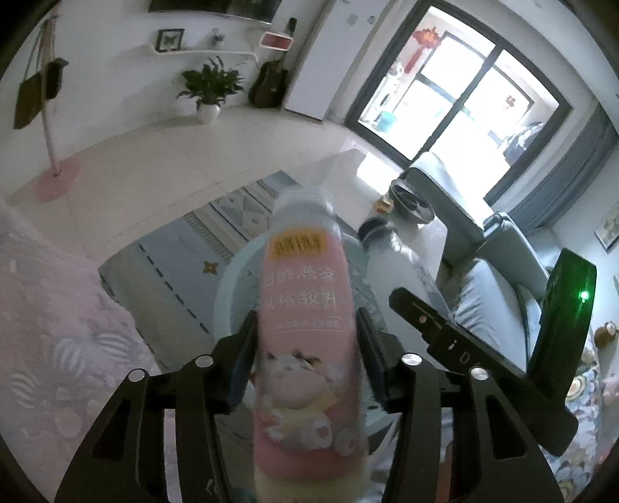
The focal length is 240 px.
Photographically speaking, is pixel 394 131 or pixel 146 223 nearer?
pixel 146 223

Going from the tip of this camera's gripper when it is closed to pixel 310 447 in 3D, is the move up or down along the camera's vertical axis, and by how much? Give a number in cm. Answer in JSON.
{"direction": "down", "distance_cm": 3.3}

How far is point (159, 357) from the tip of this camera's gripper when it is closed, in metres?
0.376

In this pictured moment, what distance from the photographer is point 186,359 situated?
36.6 cm

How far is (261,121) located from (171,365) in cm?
201.1

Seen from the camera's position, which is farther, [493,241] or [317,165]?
[493,241]

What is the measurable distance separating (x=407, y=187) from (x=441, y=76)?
205.7 cm

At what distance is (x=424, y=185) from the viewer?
143.6 cm

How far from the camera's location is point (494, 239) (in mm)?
1178

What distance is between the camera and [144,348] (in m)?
0.136

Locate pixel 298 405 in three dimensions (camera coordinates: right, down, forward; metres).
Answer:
(-0.004, 0.054, 0.074)

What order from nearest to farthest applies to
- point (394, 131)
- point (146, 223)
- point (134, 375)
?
point (134, 375) → point (146, 223) → point (394, 131)

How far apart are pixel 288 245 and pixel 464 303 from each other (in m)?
1.308

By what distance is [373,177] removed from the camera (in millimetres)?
1084

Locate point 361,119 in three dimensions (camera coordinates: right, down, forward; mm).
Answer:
(650, -1709, 2578)

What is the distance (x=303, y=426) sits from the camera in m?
0.069

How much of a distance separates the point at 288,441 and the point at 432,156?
2.299m

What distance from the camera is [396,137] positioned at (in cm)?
256.9

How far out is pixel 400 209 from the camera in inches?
37.02

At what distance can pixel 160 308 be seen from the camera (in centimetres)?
39.4

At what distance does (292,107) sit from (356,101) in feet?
2.750

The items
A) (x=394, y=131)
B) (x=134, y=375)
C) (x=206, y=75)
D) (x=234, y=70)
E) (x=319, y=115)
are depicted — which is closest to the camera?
(x=134, y=375)

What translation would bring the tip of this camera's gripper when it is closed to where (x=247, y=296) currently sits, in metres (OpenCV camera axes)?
(-0.063, 0.006, 0.105)

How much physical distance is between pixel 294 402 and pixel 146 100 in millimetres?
1889

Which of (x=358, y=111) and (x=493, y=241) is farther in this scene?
(x=358, y=111)

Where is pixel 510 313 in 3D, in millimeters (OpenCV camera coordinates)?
(1064, 301, 899)

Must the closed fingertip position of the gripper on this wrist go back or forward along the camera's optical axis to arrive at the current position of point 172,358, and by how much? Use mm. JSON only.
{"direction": "forward", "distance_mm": 223}
